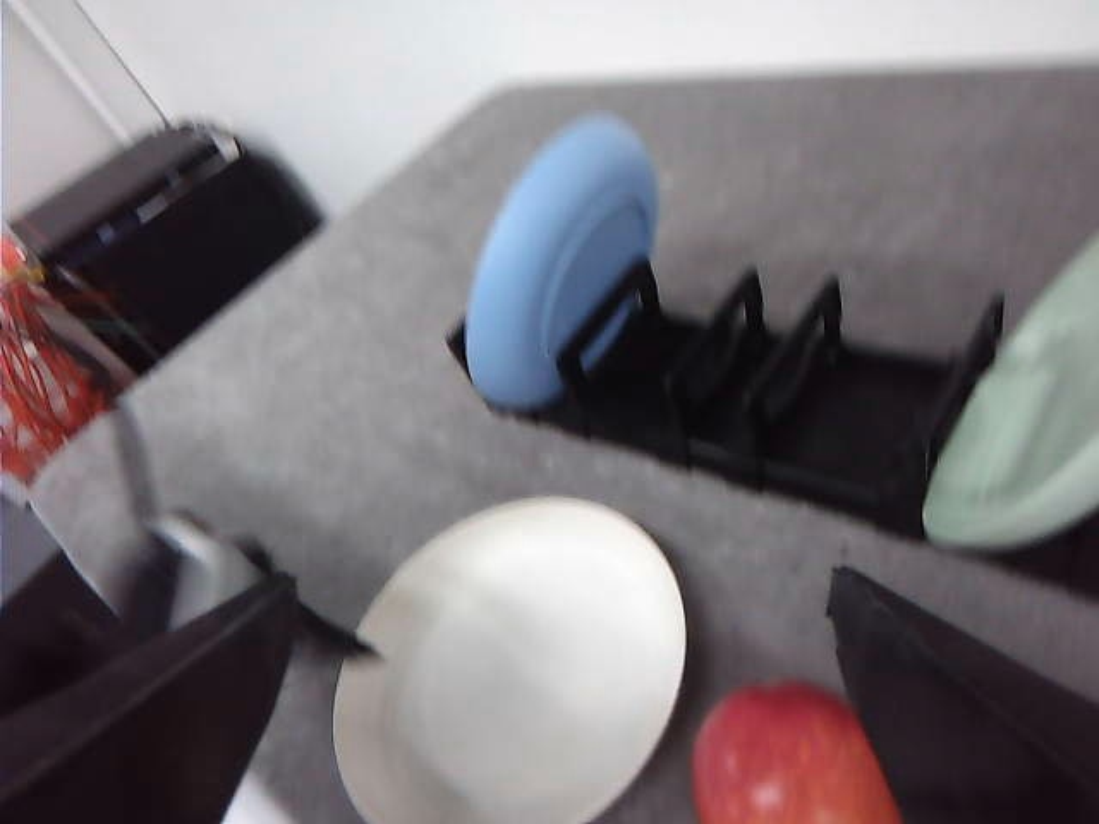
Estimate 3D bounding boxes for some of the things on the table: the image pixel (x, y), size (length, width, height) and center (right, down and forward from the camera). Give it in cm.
- black dish rack: [807, 411], [25.7, 11.8, 7.3], [11.8, -2.2, 46.9] cm

